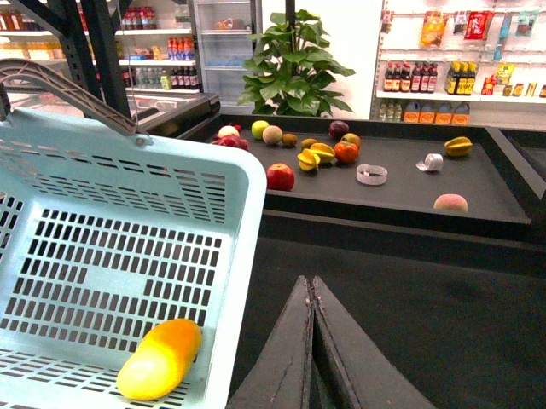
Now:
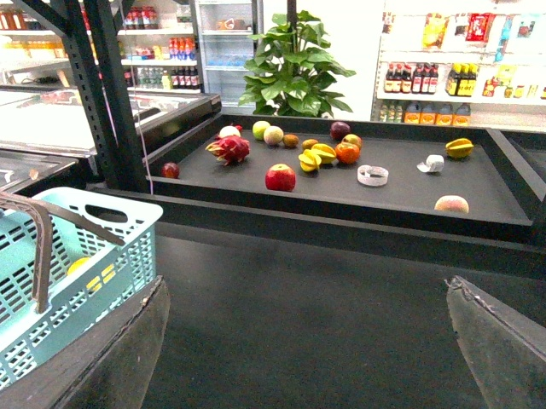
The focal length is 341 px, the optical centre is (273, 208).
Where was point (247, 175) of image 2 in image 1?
hidden
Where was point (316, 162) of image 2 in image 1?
[315, 161]
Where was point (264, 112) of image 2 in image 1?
[263, 112]
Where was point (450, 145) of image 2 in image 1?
[448, 143]
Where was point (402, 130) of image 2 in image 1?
[401, 129]
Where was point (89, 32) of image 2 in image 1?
[86, 33]
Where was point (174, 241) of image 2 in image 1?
hidden
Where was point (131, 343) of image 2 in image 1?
on the gripper
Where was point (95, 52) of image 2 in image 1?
[92, 52]
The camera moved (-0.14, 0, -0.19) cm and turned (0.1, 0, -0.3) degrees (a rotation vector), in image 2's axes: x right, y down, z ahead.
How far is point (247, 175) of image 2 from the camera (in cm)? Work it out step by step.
Match in image 1: hidden, so can't triangulate
Depth ~ 114.7 cm
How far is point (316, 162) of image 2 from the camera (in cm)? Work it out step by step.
Match in image 1: (315, 161)
Lens distortion: small
Corrected for the turn = (315, 161) rotated by (-0.1, 0, 0.3) degrees = (315, 162)
Shift in x = 315 - 316 = -1 px, too small to triangulate
Depth ~ 116.2 cm
